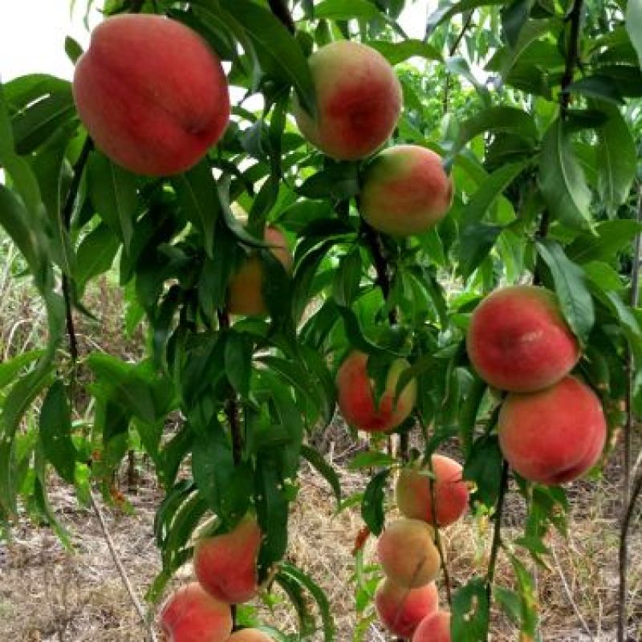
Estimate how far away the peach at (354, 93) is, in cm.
68.9
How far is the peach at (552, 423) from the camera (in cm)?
70.5
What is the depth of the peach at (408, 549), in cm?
103.7
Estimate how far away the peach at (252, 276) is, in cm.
81.3
